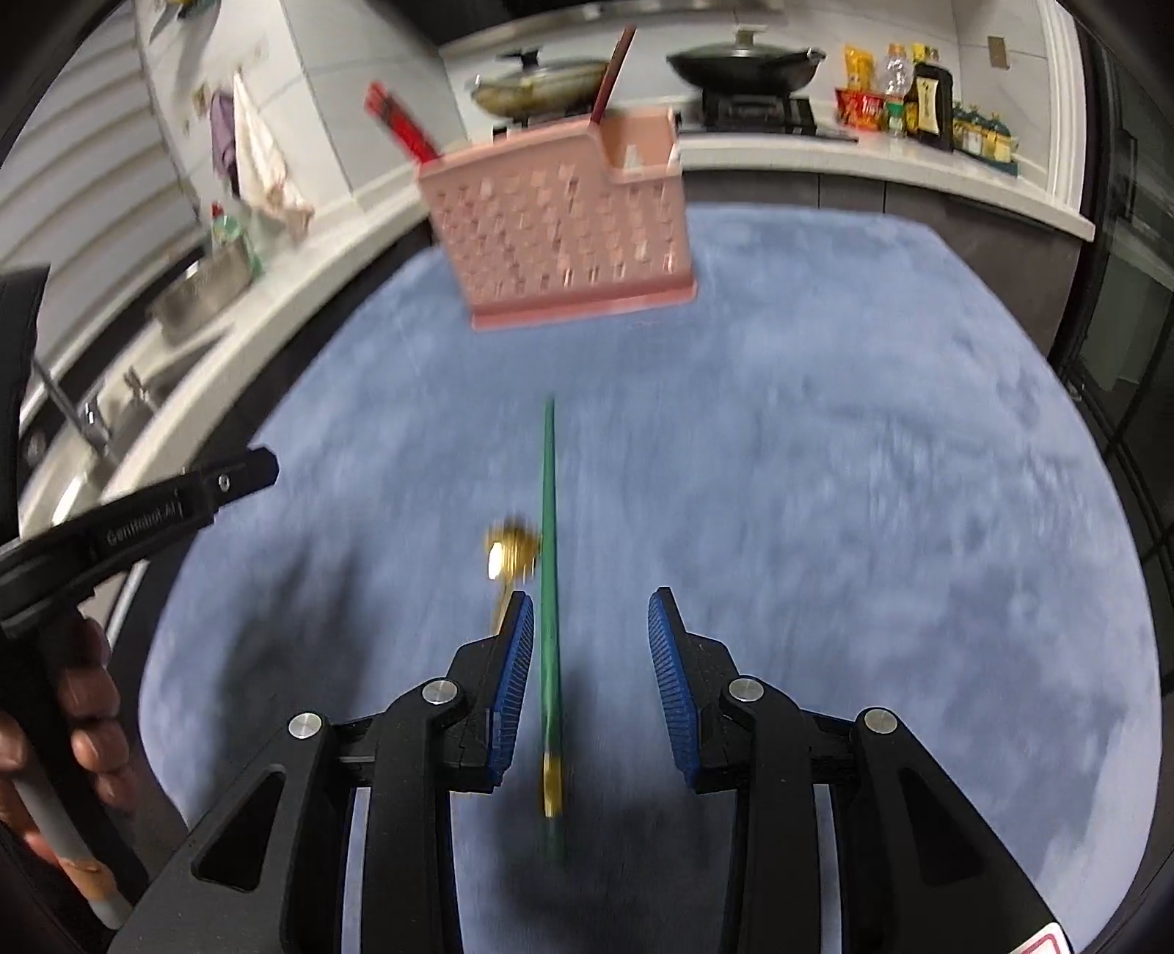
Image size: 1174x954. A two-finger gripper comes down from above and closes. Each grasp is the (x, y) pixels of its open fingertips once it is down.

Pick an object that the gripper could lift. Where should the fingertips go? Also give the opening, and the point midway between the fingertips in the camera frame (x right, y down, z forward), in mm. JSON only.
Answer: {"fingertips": [[510, 602], [514, 512]], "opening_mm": 49, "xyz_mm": [-36, 29, 209]}

